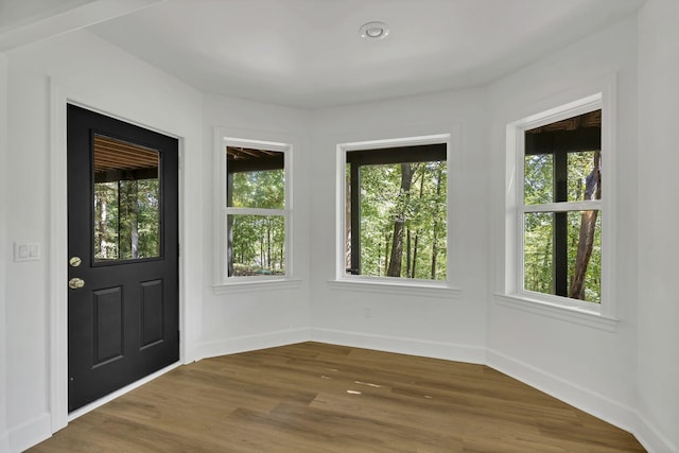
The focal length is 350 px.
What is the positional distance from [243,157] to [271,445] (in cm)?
267

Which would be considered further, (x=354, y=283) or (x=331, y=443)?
(x=354, y=283)

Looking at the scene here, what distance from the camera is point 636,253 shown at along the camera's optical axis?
7.11 feet

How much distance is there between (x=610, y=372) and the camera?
90.3 inches

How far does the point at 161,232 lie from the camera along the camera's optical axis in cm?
303

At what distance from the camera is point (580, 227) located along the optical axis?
2.62 metres

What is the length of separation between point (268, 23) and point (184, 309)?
96.4 inches

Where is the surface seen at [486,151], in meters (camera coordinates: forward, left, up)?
(3.23, -1.35, 0.69)

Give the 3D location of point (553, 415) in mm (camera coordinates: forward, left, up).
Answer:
(2350, -1427, -1260)

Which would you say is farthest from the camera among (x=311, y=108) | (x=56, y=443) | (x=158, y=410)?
(x=311, y=108)

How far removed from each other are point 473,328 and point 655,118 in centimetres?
210

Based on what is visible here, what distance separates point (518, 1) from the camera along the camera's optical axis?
2.04 m

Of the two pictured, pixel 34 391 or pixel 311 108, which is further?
pixel 311 108

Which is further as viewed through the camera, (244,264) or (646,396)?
(244,264)

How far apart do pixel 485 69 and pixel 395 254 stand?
190cm

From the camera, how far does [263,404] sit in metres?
2.48

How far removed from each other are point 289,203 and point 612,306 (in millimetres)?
2887

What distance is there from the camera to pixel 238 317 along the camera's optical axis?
3.54 metres

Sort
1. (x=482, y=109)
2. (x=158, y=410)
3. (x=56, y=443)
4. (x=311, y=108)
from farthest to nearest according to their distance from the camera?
(x=311, y=108) > (x=482, y=109) > (x=158, y=410) > (x=56, y=443)

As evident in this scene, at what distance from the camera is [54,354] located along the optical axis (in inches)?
84.1

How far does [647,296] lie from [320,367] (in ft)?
7.87

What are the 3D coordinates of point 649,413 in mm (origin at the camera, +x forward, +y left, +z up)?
(1996, -1759, -1059)

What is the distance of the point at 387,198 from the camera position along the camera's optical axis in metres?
3.77
